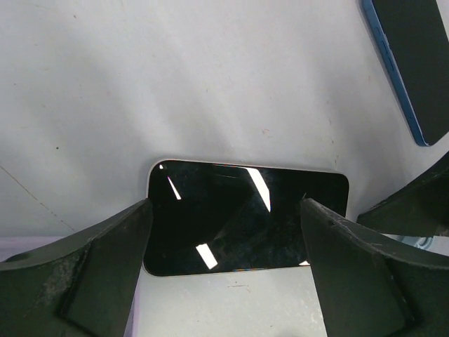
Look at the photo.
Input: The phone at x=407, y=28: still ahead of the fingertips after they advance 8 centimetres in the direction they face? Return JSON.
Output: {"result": true}
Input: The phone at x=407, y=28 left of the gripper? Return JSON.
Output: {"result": false}
